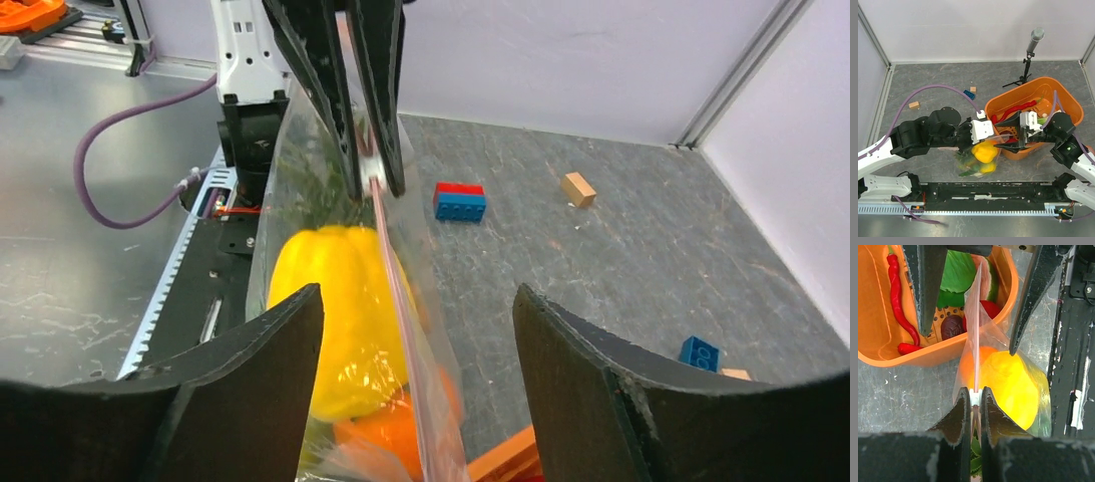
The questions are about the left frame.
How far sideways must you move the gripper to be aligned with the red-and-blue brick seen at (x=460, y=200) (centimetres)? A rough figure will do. 5 centimetres right
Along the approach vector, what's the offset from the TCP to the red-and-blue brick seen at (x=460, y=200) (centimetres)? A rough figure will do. ~32 centimetres
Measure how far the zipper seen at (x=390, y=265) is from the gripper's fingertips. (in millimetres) ~13 millimetres
